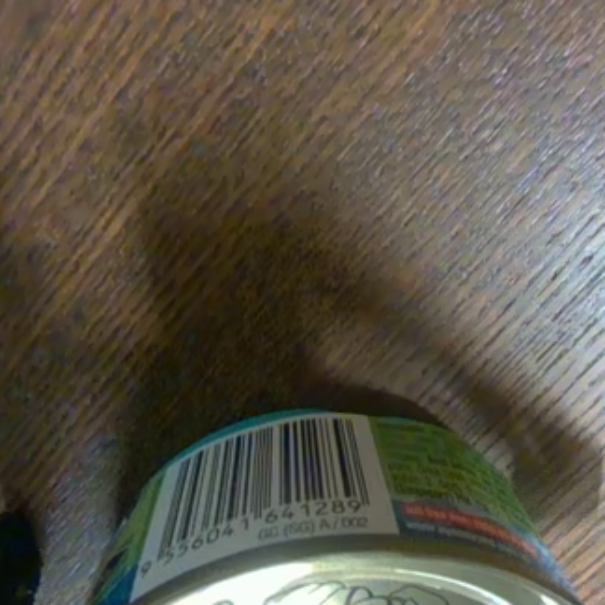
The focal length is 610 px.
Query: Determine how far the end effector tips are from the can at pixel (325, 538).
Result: Roughly 3.3 cm
